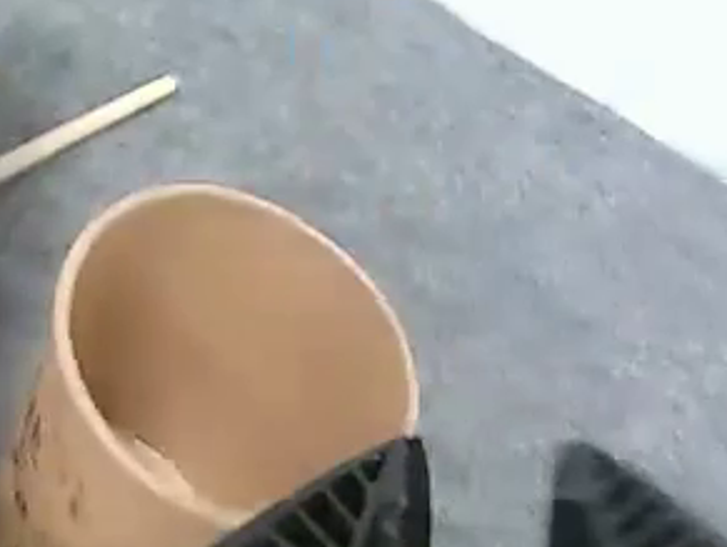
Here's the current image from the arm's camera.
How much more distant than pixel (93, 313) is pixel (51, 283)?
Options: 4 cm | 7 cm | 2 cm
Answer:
7 cm
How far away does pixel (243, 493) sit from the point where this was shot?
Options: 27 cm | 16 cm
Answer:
27 cm
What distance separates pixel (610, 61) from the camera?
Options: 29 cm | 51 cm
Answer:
51 cm
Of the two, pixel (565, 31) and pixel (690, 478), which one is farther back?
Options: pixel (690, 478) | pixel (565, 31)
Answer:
pixel (565, 31)
